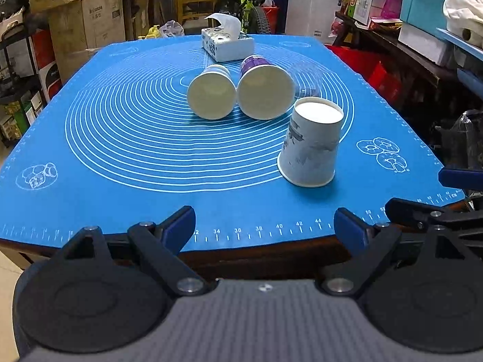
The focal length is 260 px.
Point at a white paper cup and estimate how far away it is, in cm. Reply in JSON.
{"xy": [309, 145], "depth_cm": 24.7}
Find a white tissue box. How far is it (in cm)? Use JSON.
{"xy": [228, 44], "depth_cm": 51.3}
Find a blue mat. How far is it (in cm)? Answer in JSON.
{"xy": [129, 166], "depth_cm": 27.4}
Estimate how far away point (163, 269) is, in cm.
6.5
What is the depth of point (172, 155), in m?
0.296
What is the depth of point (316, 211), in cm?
25.0
